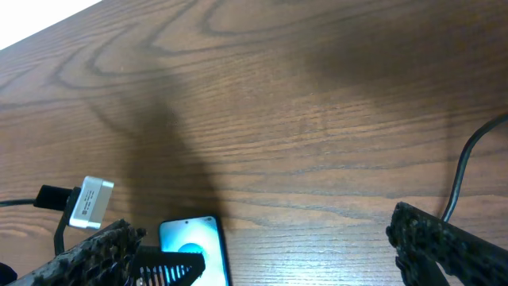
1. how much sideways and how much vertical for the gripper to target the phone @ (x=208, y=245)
0.048 metres to the left, 0.147 metres down
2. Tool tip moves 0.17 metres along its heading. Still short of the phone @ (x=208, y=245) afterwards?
no
